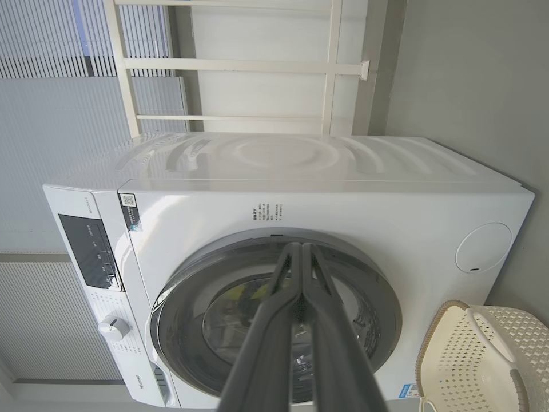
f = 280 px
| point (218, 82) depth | 114.1 cm |
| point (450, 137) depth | 68.6 cm |
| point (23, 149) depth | 128.2 cm |
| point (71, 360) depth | 191.0 cm |
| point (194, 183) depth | 45.7 cm |
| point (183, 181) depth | 46.6 cm |
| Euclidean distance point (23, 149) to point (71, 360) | 145.4 cm |
